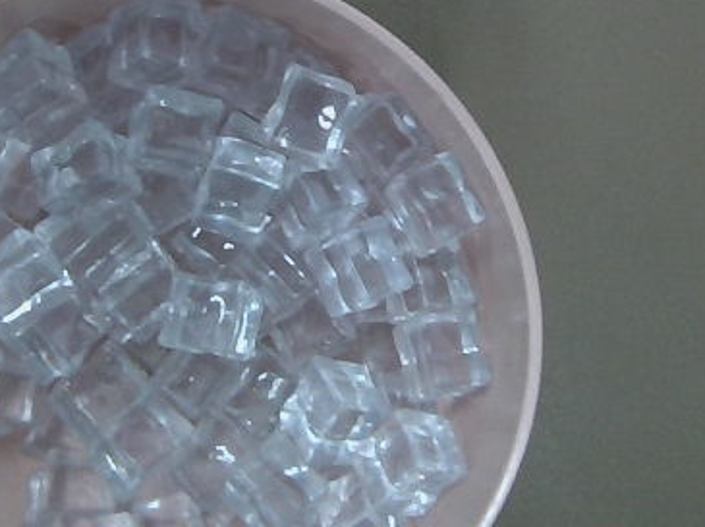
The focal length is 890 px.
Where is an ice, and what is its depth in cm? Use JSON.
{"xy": [201, 298], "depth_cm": 28.0}
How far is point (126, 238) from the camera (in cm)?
27.8
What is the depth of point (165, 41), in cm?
25.8
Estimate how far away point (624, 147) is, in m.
0.328
